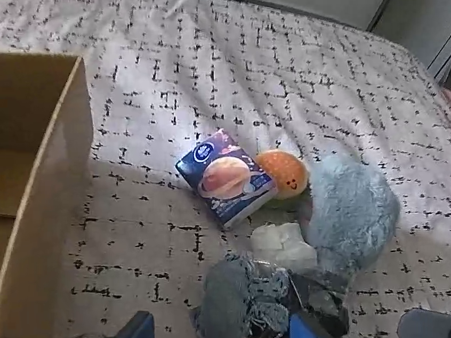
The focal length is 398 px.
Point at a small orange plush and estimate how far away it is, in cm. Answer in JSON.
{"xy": [286, 175], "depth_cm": 32.2}
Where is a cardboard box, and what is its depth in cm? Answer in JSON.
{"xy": [38, 211], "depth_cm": 17.6}
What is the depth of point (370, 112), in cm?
45.1
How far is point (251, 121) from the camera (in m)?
0.39
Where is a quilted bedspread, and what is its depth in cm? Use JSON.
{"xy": [283, 82], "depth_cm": 44.2}
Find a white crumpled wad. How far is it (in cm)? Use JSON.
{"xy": [283, 242], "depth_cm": 27.5}
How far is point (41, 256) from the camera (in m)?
0.18
